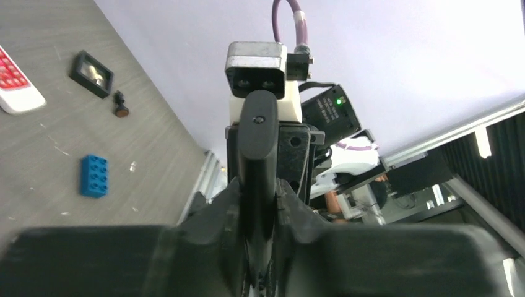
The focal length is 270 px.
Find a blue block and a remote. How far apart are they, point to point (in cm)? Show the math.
Blue block: pixel (93, 174), depth ~ 41.1 cm
Remote: pixel (22, 99), depth ~ 36.7 cm
Gap in the image plane ~ 13.0 cm
Depth gap = 41.1 - 36.7 = 4.4 cm
Straight-line distance = sqrt(gap in the image plane**2 + depth gap**2) = sqrt(13.0**2 + 4.4**2) = 13.7 cm
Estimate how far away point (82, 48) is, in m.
0.537
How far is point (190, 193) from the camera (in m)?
0.671
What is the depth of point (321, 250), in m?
0.044
